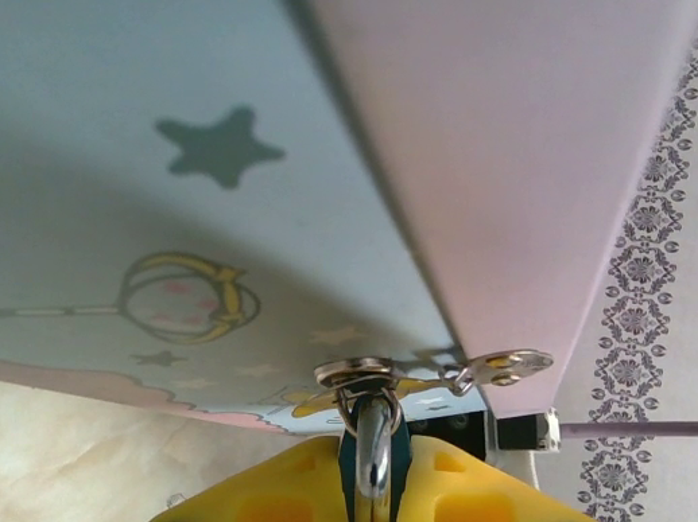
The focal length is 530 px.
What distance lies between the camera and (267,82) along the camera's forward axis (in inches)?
1.46

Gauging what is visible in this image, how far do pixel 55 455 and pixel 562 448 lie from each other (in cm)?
59.4

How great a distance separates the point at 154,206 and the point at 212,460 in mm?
170

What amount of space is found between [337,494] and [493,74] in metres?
0.058

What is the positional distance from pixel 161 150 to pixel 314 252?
0.020 meters

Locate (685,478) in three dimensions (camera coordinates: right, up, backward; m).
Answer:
(0.368, -0.238, -0.555)

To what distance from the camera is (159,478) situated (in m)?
0.169

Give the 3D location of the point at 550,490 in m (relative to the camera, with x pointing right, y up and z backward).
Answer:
(0.235, -0.268, -0.600)

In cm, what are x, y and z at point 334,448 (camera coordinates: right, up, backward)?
(-0.2, -3.1, -8.7)

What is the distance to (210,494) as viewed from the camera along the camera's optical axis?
7.2cm

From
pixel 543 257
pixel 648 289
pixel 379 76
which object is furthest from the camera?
pixel 648 289

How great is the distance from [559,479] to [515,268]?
0.633m

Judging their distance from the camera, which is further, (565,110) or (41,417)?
(41,417)

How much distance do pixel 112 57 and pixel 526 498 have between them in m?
0.069

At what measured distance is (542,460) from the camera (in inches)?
23.86

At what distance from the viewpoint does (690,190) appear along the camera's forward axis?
1.926ft

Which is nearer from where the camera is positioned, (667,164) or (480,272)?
(480,272)

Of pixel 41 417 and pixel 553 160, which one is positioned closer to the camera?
pixel 553 160

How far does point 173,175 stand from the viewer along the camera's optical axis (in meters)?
0.045

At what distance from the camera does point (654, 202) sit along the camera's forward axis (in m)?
0.599

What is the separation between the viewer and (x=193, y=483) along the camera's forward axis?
186mm

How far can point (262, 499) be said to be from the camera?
71 mm

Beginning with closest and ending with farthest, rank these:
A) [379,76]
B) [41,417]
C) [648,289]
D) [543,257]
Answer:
[379,76], [543,257], [41,417], [648,289]
